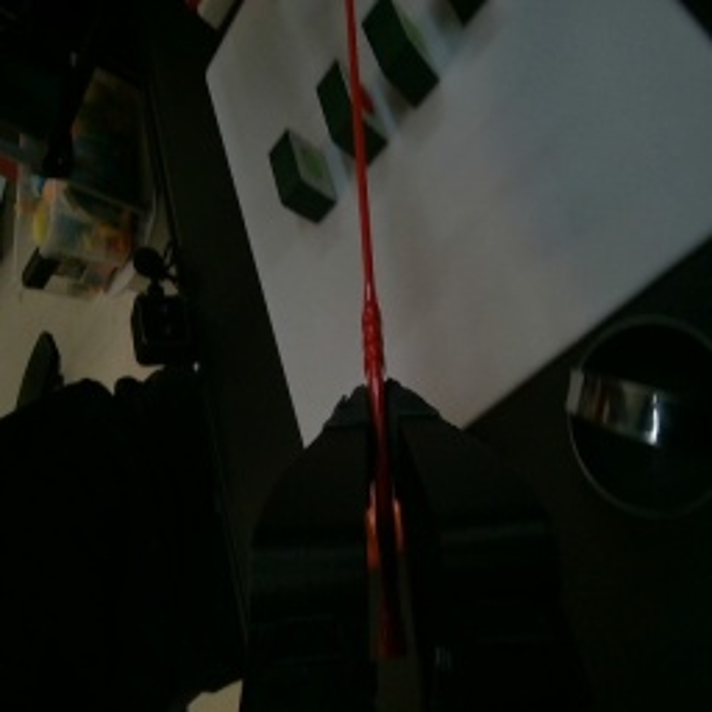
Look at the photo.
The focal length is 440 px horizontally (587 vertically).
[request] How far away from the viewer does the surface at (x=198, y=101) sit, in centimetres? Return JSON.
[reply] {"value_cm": 44.7}
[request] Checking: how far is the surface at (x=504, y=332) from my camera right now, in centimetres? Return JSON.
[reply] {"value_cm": 22.5}
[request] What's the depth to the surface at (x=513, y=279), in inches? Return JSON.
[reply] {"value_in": 8.9}
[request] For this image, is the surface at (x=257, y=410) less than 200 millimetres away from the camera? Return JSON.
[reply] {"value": false}
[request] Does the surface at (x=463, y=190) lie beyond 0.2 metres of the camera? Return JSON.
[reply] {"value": true}
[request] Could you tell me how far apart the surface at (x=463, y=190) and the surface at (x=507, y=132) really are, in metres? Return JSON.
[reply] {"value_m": 0.032}
